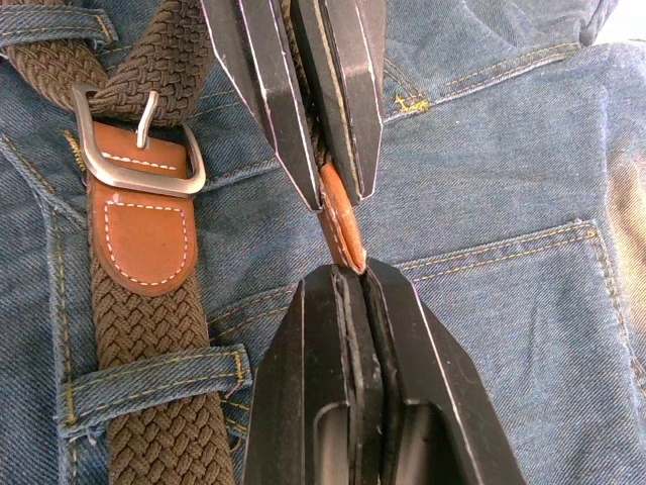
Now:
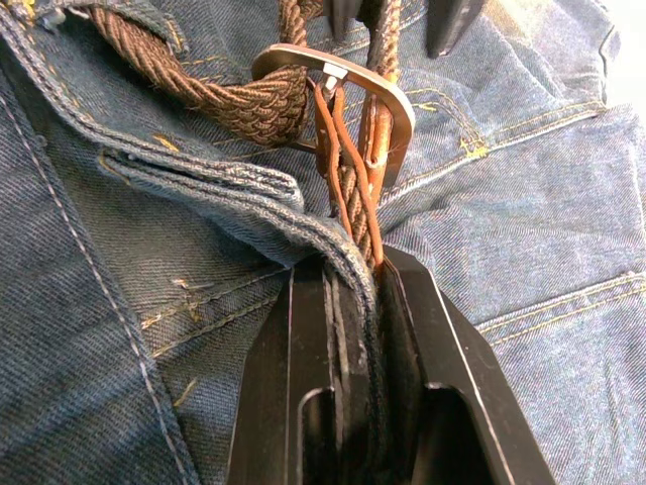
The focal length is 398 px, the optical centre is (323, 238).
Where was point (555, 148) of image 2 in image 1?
[508, 96]
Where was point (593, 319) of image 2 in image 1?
[525, 265]
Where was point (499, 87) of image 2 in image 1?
[445, 41]
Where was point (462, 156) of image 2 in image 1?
[396, 111]
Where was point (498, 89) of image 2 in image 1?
[445, 43]
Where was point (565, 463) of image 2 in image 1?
hidden
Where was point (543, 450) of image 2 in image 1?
hidden
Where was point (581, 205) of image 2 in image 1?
[534, 153]
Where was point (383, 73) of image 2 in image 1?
moved
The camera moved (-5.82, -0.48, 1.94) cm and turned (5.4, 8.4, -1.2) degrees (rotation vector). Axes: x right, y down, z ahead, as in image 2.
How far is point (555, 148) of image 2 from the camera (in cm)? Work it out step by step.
Match in image 1: (508, 96)
Lens distortion: small
Corrected for the turn = (508, 96) rotated by (-5.4, -8.4, 1.2) degrees = (439, 146)
Disparity in x = 439 - 555 = -116 px
Pixels from centre = 439 - 323 = 116 px
Depth = (focal length * move right - pixels from centre * move ahead) / disparity = (398 * (-5.82) - 116 * 1.94) / (-116) = (-2316.36 - 225.04) / (-116) = -2541.4 / (-116) = 21.9 cm
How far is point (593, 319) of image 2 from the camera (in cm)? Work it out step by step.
Match in image 1: (525, 265)
Lens distortion: small
Corrected for the turn = (525, 265) rotated by (-5.4, -8.4, 1.2) degrees = (457, 304)
Disparity in x = 457 - 593 = -136 px
Pixels from centre = 457 - 323 = 134 px
Depth = (focal length * move right - pixels from centre * move ahead) / disparity = (398 * (-5.82) - 134 * 1.94) / (-136) = (-2316.36 - 259.96) / (-136) = -2576.32 / (-136) = 18.9 cm
